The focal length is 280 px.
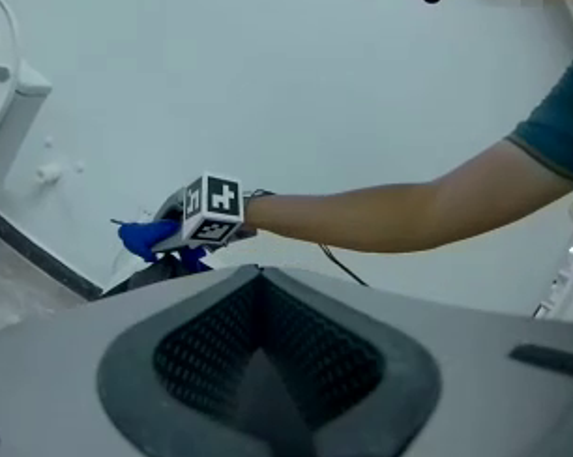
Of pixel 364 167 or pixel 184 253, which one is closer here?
pixel 184 253

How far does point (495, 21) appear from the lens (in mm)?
897

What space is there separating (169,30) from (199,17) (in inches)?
4.07

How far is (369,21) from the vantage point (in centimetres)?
78.2

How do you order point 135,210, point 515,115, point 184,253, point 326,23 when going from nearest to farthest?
point 184,253 → point 326,23 → point 135,210 → point 515,115

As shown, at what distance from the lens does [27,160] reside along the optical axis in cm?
71.4

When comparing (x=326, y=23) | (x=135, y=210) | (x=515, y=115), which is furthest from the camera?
(x=515, y=115)

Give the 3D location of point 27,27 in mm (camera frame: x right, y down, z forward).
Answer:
(-835, -569, 520)

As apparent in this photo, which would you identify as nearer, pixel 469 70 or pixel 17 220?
pixel 17 220

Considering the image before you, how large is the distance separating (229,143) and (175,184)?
22.5 cm

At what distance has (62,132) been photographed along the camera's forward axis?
2.330ft

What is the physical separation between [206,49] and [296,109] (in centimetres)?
34.9

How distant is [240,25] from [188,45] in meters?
0.180

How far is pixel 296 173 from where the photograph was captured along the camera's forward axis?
0.948m

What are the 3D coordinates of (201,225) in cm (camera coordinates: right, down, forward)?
(-11.6, -0.1, 38.6)

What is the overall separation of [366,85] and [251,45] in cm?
42.0

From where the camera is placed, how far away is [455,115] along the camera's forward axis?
3.333 feet

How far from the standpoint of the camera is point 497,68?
0.987 metres

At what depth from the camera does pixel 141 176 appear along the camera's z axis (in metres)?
0.837

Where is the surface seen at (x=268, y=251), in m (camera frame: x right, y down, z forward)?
(-0.063, 0.085, 1.046)

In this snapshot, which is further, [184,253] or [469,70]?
[469,70]

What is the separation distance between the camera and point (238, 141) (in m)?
0.859

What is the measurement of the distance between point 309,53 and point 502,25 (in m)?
1.002
